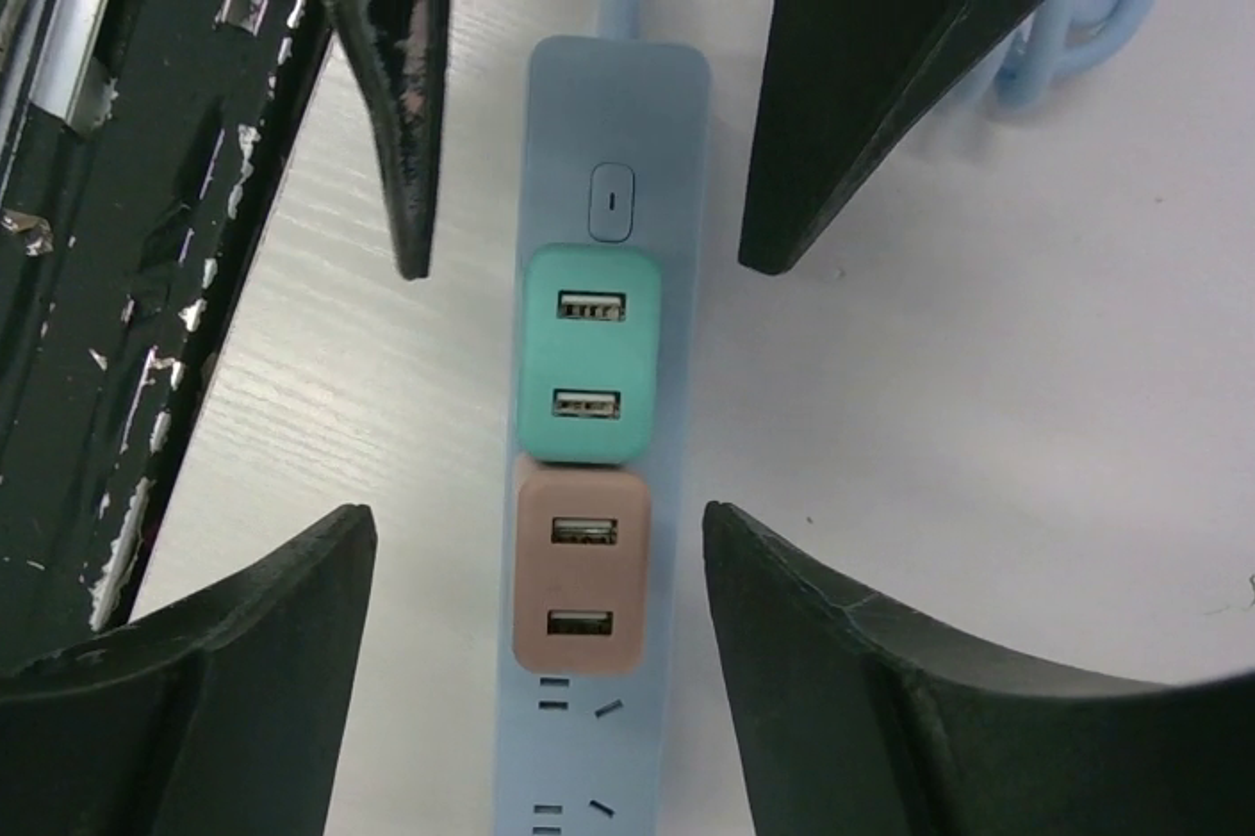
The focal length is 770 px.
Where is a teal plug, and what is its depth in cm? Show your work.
Location: (592, 286)
Endpoints: (585, 462), (593, 244)
Span in the image = sqrt((593 - 585)^2 + (462 - 244)^2) = 218 px
Actual span: about 3.9 cm
Depth = focal length * actual span / span in the image = 770 * 3.9 / 218 = 13.8 cm
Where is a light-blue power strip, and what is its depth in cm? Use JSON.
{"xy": [617, 93], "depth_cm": 17.9}
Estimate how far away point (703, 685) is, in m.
0.227
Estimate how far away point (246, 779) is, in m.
0.086
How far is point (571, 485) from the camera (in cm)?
14.3
